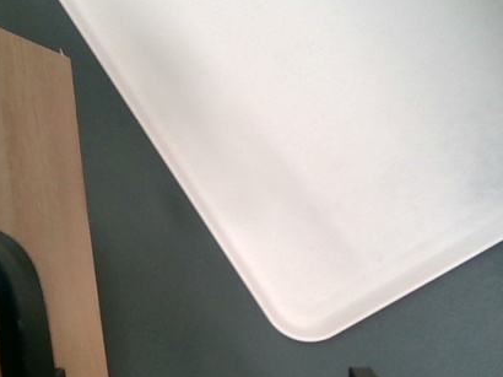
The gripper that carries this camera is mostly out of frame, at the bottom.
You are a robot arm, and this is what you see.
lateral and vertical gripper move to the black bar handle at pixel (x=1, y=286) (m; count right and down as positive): [-0.04, -0.04]
